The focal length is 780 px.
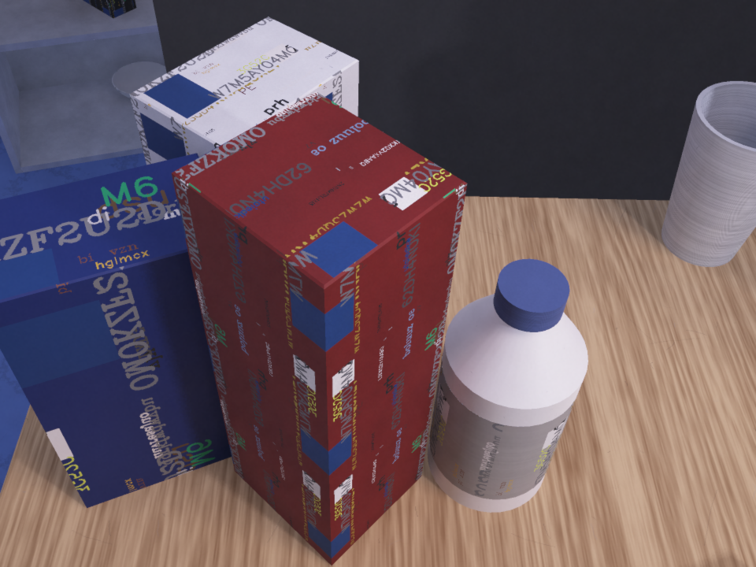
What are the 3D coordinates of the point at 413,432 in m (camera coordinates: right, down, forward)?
(0.017, 0.071, 0.373)

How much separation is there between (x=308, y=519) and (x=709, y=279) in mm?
322

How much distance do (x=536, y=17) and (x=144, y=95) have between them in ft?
1.656

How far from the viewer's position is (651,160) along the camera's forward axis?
0.891 metres

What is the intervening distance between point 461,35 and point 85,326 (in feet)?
1.846

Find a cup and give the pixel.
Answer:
[715, 178]

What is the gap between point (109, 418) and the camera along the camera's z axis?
0.362 metres

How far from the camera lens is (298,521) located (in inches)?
15.34

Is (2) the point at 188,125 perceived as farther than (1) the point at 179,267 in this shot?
Yes

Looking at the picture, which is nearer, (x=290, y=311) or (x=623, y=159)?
(x=290, y=311)

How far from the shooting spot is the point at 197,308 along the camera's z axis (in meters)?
0.334

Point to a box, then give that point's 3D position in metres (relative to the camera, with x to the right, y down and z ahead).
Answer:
[323,309], at (-0.017, 0.008, 0.242)

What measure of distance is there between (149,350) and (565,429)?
24.0cm

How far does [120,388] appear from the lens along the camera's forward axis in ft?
1.149

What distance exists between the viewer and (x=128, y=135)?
189.6 cm

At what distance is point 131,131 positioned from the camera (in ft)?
6.254

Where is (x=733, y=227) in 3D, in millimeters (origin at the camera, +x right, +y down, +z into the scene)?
(229, -36, 504)

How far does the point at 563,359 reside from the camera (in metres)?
0.340

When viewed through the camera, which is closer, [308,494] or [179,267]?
[179,267]
